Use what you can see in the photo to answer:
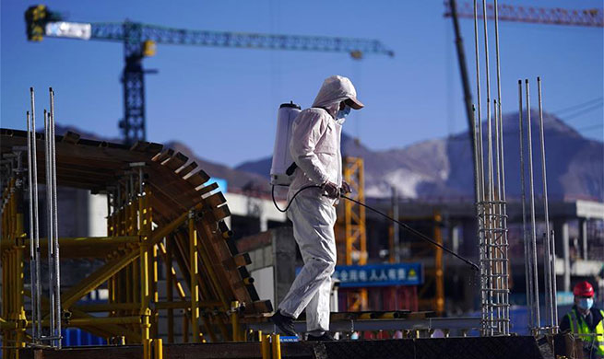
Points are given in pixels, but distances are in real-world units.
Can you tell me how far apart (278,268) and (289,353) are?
1523 cm

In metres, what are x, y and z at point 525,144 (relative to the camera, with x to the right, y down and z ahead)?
(2.68, -0.42, 15.11)

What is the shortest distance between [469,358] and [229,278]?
715 centimetres

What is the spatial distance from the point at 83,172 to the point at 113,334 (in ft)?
8.20

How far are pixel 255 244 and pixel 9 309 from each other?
11.5 meters

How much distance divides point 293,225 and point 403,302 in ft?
180

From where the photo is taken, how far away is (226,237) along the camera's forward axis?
17.7 meters

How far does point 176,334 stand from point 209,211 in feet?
39.8

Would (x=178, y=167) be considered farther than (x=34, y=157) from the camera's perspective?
Yes

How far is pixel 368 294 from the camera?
223 feet

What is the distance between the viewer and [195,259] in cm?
1756

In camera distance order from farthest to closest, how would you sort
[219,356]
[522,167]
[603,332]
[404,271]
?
[404,271], [603,332], [522,167], [219,356]

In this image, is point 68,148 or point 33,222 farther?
point 68,148

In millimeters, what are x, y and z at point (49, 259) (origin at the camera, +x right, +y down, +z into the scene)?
(-2397, 757, 11922)

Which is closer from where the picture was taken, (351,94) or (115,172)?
(351,94)

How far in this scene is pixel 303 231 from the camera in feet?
39.5

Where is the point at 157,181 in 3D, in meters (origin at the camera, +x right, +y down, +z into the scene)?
(-2.05, 0.03, 17.80)

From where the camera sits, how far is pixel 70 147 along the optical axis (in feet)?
54.9

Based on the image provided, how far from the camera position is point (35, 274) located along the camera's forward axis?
468 inches

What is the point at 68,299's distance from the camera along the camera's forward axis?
55.3 feet

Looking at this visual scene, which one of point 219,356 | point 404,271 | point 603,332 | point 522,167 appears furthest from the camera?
point 404,271

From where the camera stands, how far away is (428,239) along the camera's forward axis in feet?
43.2

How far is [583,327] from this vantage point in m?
16.2
